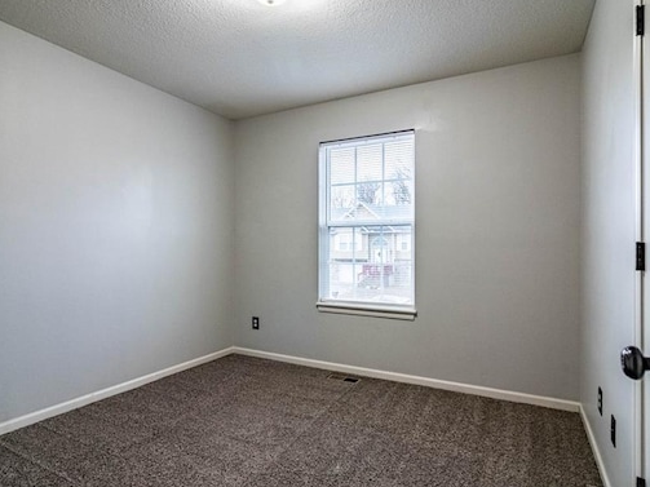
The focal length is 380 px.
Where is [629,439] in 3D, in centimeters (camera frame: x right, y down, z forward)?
(111, 71, 135)

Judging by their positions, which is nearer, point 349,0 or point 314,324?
point 349,0

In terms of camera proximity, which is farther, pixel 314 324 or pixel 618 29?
pixel 314 324

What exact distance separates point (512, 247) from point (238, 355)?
9.32 feet

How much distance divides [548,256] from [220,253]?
9.80 feet

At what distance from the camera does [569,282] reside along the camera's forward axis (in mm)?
2654

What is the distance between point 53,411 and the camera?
8.37ft

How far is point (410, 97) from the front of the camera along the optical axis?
10.6ft

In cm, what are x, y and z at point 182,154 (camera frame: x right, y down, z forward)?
(-133, -83, 359)

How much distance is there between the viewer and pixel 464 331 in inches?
118

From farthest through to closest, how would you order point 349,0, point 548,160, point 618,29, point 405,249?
point 405,249
point 548,160
point 349,0
point 618,29

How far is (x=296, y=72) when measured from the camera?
302 cm

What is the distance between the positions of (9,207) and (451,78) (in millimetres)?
3242

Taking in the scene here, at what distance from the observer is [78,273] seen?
274cm

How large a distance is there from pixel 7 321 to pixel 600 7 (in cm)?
383

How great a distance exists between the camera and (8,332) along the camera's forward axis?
2370 millimetres

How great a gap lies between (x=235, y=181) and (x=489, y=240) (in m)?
2.63

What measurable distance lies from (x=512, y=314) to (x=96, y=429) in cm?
295

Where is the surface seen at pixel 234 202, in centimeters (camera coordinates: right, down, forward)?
(-98, -44, 414)

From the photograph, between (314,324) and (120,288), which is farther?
(314,324)

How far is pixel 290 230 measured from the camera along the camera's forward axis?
3.80 meters

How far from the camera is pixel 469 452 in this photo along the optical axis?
82.1 inches

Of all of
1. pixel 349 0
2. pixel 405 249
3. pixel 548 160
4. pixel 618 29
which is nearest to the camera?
pixel 618 29
